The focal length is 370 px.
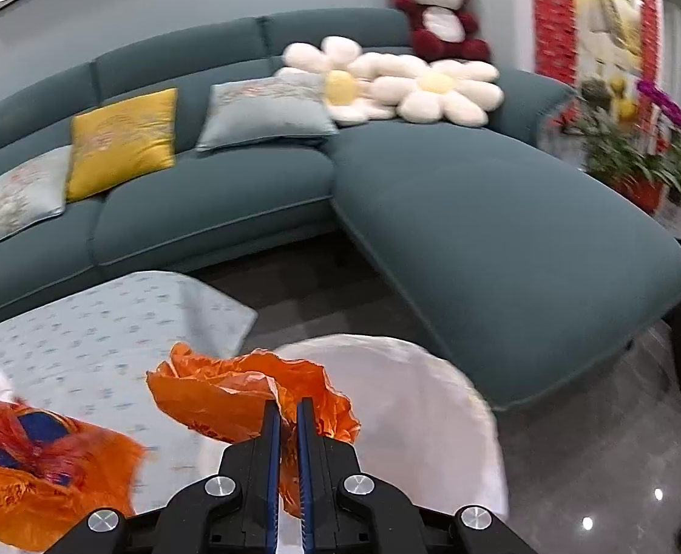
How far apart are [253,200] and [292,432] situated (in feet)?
3.025

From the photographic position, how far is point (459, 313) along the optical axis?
56.9cm

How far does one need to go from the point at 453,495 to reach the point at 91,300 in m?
0.577

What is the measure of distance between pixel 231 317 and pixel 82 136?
3.416 ft

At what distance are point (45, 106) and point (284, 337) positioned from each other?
1.370m

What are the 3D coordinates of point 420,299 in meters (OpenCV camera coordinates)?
(0.141, 0.038, 0.651)

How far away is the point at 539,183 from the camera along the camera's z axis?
0.816m

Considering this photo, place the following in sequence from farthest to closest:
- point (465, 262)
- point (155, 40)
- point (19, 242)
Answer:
point (155, 40), point (19, 242), point (465, 262)

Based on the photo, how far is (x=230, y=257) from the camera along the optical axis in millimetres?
1058

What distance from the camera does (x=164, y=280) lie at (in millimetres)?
532

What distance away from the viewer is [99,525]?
0.051m

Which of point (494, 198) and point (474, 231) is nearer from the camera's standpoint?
point (474, 231)

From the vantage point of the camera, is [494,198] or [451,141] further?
[451,141]

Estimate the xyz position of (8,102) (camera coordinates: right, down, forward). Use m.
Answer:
(-1.341, -0.811, 0.996)

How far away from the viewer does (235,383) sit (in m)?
0.124

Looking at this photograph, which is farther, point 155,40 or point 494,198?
point 155,40

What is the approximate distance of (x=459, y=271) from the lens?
1.958 feet

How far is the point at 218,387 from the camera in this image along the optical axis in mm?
124

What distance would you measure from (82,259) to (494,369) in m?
0.991

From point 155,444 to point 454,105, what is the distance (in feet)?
4.426

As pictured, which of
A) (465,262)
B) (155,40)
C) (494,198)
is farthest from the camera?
(155,40)

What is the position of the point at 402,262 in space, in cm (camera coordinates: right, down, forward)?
(11.7, -2.8, 70.8)

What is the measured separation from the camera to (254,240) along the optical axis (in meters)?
1.035
